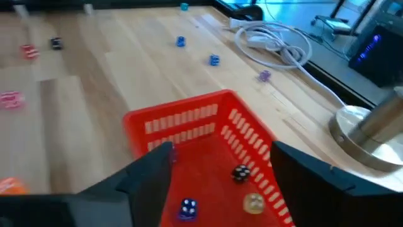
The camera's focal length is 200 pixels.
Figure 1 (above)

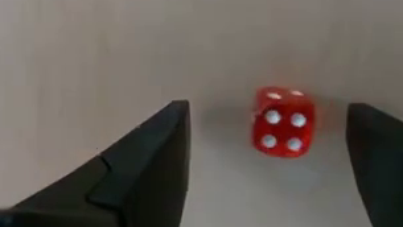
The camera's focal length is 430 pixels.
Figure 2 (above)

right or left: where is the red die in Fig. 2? right
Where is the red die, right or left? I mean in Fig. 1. left
